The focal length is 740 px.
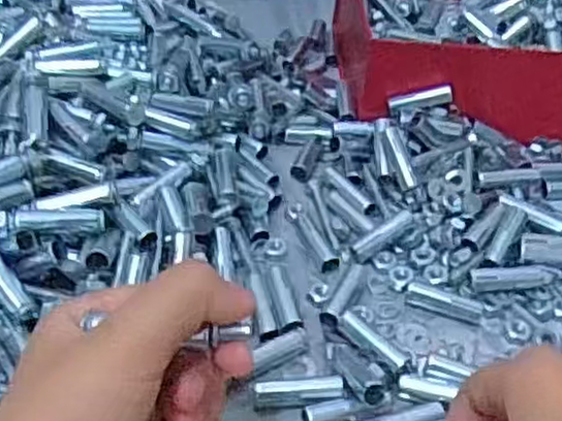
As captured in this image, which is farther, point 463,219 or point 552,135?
point 552,135

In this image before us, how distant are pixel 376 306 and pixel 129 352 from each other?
19.0 cm

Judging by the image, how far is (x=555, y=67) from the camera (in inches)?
18.91

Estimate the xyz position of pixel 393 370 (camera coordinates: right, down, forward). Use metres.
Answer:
(0.051, 0.073, 0.335)

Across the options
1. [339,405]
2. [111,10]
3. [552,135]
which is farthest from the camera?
[111,10]

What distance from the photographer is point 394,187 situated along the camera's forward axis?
1.442 ft

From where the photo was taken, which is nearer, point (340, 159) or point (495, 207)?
point (495, 207)

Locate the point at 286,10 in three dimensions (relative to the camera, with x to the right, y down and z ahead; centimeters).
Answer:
(0.5, -17.0, 63.2)

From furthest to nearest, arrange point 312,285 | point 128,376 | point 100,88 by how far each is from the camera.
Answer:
point 100,88 → point 312,285 → point 128,376

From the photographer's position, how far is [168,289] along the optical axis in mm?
219

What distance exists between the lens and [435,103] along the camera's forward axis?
45.9cm

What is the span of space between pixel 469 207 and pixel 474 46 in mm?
115

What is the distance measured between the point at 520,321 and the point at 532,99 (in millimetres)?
175

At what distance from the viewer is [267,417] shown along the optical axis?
326 millimetres

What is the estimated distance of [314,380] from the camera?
1.077 feet

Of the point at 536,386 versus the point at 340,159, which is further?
the point at 340,159

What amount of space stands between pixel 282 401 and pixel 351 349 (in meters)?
0.042

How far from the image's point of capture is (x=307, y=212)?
1.400ft

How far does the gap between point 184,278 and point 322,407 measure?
13.1cm

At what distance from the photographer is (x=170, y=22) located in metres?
0.562

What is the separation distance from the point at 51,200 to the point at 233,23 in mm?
263

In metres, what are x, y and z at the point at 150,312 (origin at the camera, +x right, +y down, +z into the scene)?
(-0.038, 0.029, 0.215)

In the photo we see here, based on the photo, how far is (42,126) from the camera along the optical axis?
1.278ft
